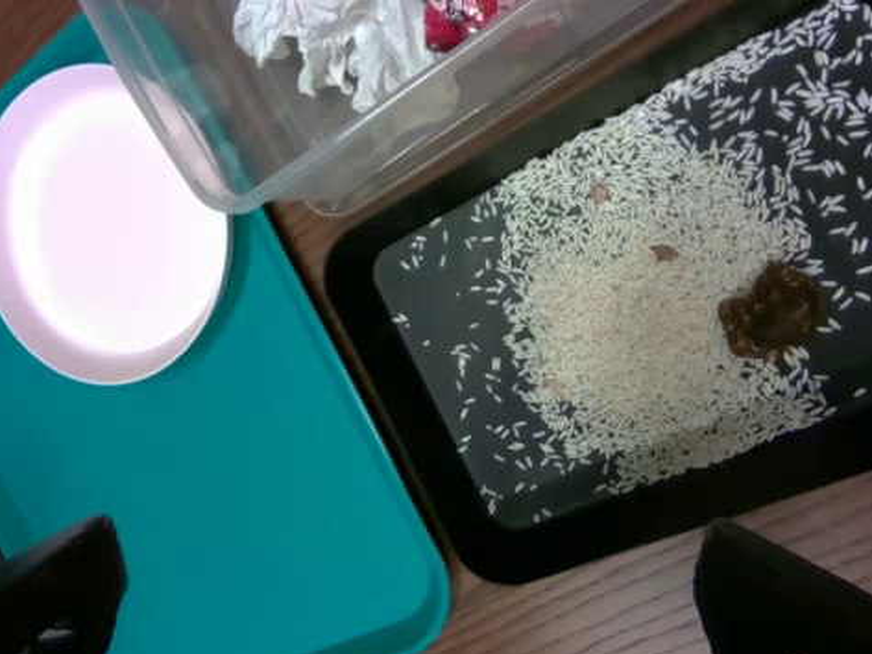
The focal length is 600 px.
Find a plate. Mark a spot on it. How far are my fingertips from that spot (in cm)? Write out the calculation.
Where the fingertips would meet: at (405, 550), depth ≈ 9.5 cm
Plate: at (102, 239), depth ≈ 36.9 cm
Ahead = object depth - fingertip depth = 36.9 - 9.5 = 27.4 cm
Right of the fingertips ≈ -18.8 cm
Down from the fingertips ≈ -9.1 cm
Distance = sqrt(ahead^2 + right^2 + down^2) = sqrt(27.4^2 + (-18.8)^2 + (-9.1)^2) = 34.5 cm
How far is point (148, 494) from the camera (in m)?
0.39
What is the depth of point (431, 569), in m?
0.33
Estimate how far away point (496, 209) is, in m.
0.30
